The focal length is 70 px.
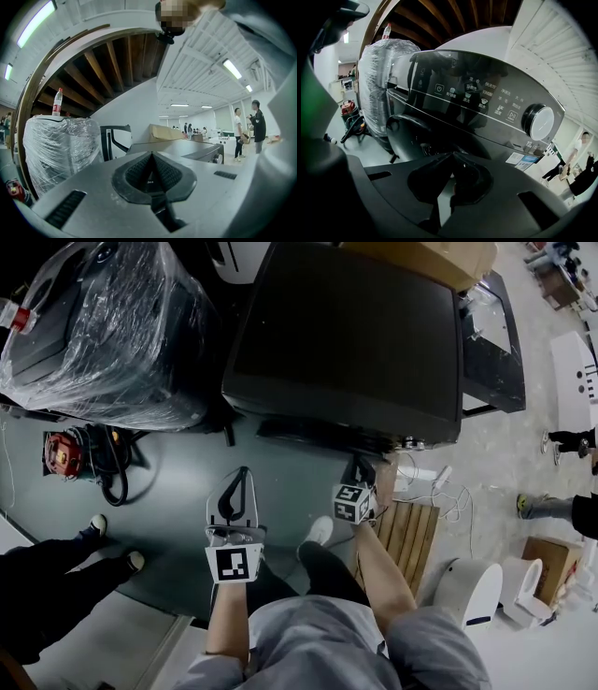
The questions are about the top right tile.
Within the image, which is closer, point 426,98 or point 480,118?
point 480,118

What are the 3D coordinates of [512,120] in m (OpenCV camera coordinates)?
(0.094, 0.003, 0.090)

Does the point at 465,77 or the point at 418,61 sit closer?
the point at 465,77

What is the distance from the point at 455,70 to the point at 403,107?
0.575ft

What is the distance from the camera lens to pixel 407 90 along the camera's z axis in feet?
0.50

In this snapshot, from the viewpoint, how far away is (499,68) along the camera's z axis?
0.247 feet

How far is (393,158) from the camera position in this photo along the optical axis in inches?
21.16

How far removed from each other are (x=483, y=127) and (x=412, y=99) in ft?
0.54

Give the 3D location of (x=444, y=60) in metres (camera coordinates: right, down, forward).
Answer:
(-0.014, -0.097, 0.098)

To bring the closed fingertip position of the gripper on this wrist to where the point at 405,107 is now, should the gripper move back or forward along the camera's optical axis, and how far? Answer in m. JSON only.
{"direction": "forward", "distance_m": 0.069}

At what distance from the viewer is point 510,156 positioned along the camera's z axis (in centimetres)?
10.9

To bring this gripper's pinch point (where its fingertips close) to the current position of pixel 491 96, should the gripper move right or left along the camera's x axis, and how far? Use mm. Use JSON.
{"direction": "right", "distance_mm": 63}

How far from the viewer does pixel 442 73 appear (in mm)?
106

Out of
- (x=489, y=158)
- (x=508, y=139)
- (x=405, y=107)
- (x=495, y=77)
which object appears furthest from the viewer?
(x=405, y=107)

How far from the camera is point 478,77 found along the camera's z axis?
8.9cm

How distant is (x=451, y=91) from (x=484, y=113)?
0.207ft

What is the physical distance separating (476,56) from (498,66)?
0.04m

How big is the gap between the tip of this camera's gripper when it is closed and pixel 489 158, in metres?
0.09

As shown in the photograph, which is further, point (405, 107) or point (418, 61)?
point (405, 107)

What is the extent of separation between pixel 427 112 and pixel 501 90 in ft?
0.46

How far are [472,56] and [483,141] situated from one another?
0.14 metres

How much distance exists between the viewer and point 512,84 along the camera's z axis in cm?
7.5

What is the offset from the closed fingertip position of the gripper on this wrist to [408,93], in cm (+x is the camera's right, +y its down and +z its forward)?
(-10.3, -11.4, 4.7)

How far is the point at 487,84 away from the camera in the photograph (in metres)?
0.09

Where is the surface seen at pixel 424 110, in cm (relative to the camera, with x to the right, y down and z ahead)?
(-6.2, -1.7, 14.6)

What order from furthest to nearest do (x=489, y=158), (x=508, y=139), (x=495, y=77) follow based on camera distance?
(x=489, y=158)
(x=508, y=139)
(x=495, y=77)

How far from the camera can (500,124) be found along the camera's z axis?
99mm
